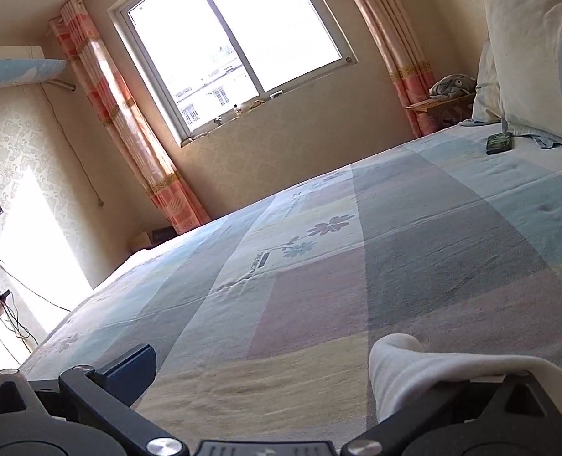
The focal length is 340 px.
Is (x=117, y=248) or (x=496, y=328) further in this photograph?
(x=117, y=248)

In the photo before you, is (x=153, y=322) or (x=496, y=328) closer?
(x=496, y=328)

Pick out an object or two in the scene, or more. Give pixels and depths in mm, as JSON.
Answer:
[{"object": "white sleeve", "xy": [451, 376], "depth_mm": 78}, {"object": "patchwork bedspread", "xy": [436, 240], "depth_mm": 486}]

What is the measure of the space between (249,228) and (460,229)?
689 mm

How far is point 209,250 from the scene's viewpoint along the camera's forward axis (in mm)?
1033

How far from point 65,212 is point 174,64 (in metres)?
1.367

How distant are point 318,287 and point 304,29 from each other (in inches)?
85.47

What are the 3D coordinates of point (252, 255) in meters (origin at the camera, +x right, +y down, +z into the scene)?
(-0.066, 0.064, 0.800)

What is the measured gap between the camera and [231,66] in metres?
2.267

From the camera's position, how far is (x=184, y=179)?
8.263ft

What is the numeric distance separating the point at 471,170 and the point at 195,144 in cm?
209.8

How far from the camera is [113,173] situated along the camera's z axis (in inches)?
98.40

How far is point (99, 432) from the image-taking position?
0.166 ft

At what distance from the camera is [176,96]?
7.909 ft

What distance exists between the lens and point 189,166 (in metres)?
2.495

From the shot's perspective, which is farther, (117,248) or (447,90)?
(117,248)

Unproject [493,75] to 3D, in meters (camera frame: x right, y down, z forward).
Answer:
(0.754, -0.567, 0.949)

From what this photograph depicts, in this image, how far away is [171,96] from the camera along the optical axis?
241.5 cm
